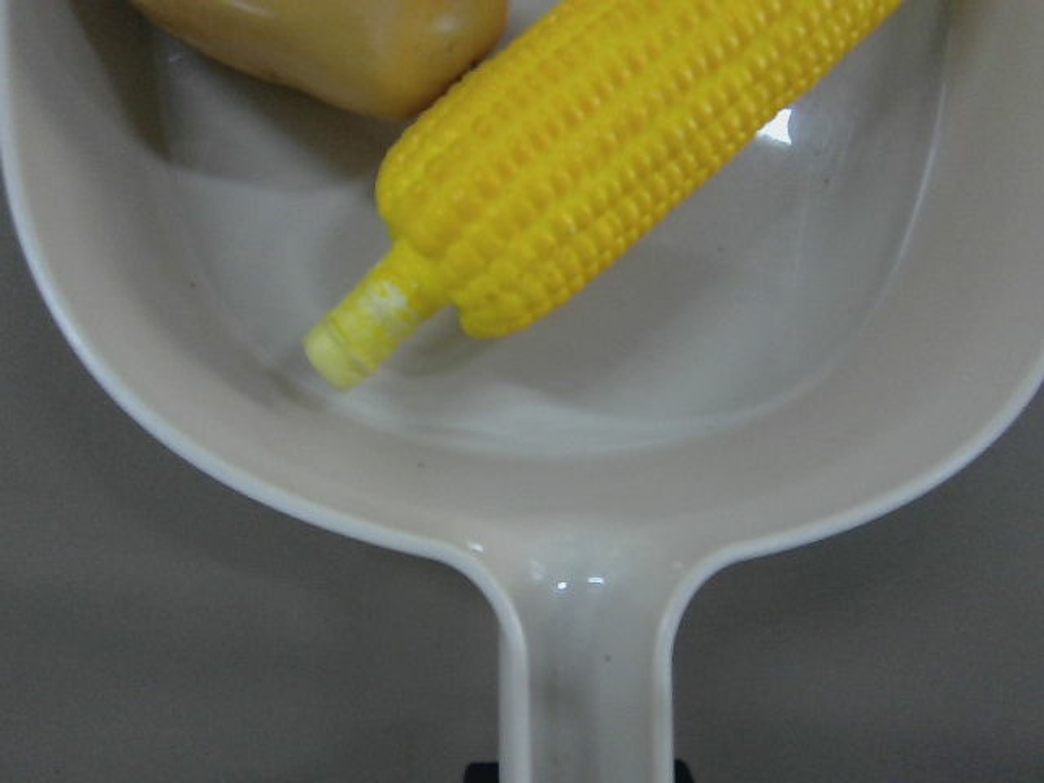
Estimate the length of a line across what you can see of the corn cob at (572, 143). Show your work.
True span ≈ 4.8 cm
Endpoints: (495, 55), (647, 230)
Span in the image = √((647 - 495)² + (230 - 55)²) = 232 px
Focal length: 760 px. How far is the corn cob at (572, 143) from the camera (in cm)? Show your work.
Distance = focal length · true span / span in the image = 760 · 4.8 / 232 = 15.7 cm
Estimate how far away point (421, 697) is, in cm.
19.9
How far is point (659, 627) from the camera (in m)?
0.145
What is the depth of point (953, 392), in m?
0.166
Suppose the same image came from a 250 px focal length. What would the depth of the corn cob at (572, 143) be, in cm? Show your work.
Distance = focal length · true span / span in the image = 250 · 4.8 / 232 = 5.2 cm
